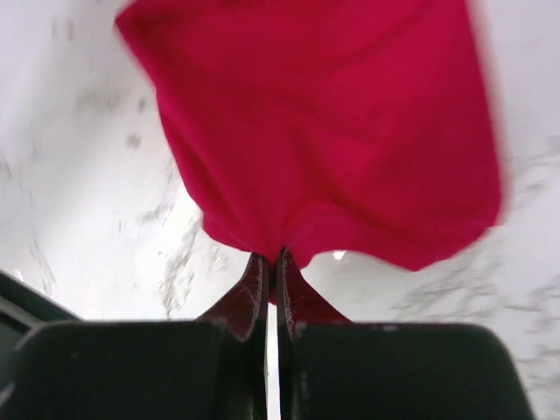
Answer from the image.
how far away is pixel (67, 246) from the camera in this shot Depth: 248 millimetres.
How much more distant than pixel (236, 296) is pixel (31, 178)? Pixel (31, 178) sits 150 millimetres further back.
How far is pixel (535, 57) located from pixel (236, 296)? ~239 millimetres
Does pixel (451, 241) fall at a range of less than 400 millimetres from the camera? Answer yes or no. yes
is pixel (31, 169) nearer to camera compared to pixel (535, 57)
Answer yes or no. no
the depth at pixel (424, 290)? Pixel (424, 290) sits about 233 millimetres away.
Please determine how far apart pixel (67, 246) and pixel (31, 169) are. Just about 60 millimetres.
